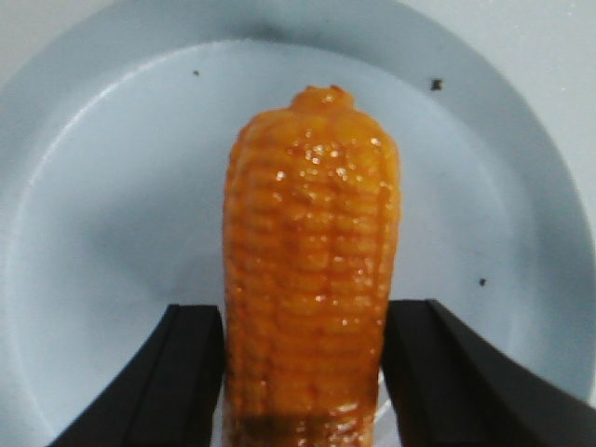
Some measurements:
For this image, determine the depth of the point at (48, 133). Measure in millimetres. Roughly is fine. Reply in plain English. It's about 138 millimetres away.
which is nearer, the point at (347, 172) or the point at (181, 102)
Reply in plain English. Looks like the point at (347, 172).
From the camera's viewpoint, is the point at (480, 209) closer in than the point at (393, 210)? no
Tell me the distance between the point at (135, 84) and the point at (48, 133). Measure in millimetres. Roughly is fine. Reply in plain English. approx 30 millimetres
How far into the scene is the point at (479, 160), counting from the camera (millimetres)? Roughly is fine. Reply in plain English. 136 millimetres or so.
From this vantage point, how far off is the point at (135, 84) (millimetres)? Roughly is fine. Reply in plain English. It's about 136 millimetres away.
